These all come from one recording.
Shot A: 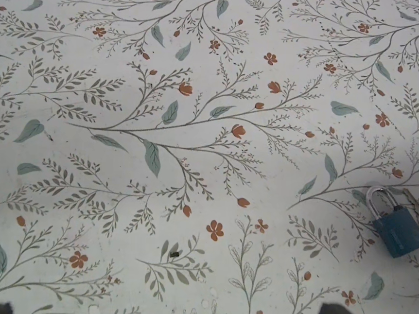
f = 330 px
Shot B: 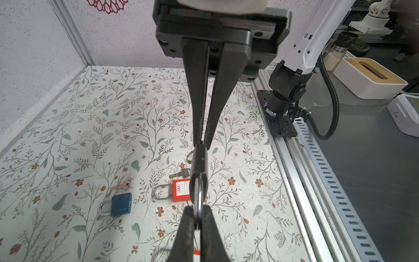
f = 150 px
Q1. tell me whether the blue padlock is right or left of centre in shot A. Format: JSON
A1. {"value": "right"}

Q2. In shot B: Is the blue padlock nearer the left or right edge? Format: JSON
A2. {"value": "left"}

